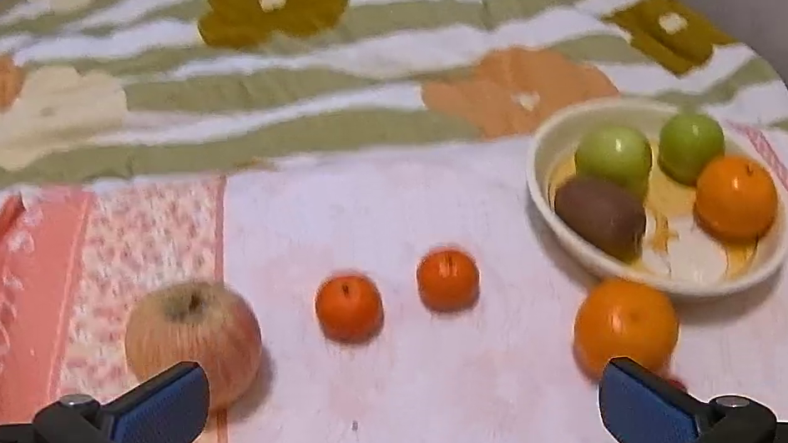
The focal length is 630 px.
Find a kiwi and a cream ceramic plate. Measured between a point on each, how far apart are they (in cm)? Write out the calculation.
Kiwi: pixel (603, 213), depth ≈ 37.3 cm
Cream ceramic plate: pixel (682, 262), depth ≈ 38.7 cm
Gap across the image ≈ 6.9 cm
Depth gap = 38.7 − 37.3 = 1.4 cm
Straight-line distance = √(gap across the image² + depth gap²) = √(6.9² + 1.4²) = 7.0 cm
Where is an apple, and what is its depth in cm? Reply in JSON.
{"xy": [691, 141], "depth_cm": 42.3}
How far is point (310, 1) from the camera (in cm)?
95.1
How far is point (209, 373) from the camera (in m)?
0.285
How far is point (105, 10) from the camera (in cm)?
102.9
